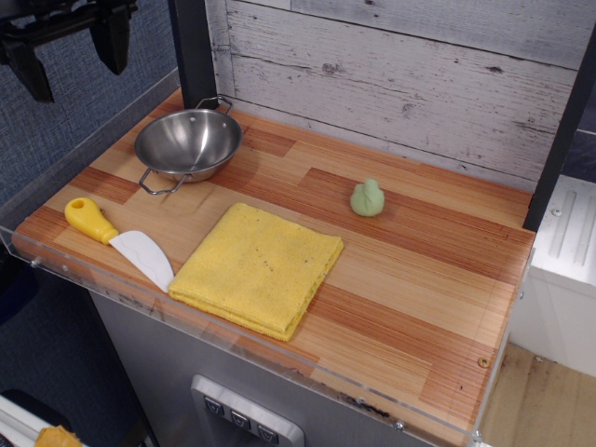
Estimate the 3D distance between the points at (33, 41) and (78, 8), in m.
0.037
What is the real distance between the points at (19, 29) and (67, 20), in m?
0.029
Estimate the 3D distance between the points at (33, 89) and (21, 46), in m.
0.033
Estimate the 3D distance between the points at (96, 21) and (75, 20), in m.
0.014
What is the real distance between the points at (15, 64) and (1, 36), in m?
0.017
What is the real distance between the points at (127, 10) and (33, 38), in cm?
6.4
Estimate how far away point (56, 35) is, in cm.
35.7
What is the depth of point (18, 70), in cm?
34.6
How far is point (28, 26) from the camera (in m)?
0.349
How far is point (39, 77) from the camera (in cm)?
35.8
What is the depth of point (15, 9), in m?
0.329
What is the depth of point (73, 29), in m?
0.362
